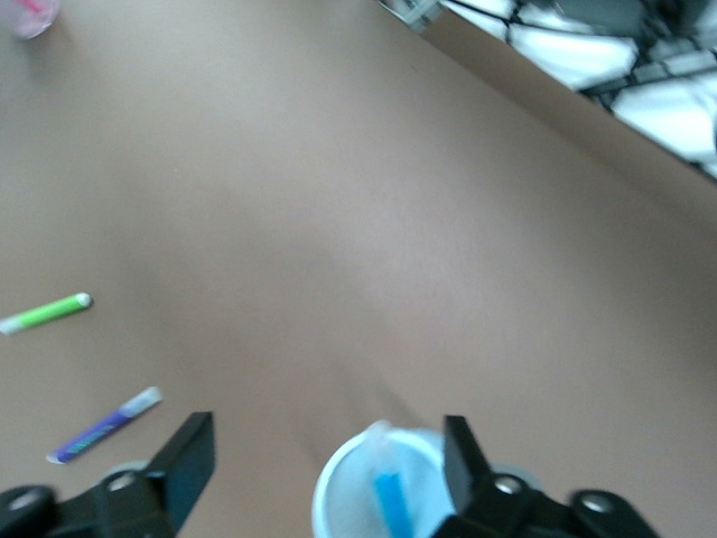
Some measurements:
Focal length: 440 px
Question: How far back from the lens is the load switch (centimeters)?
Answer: Load switch not found

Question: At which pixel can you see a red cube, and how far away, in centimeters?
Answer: Not visible

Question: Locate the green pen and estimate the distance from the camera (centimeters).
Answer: [46, 313], 50.0 cm

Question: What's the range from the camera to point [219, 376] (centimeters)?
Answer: 41.4 cm

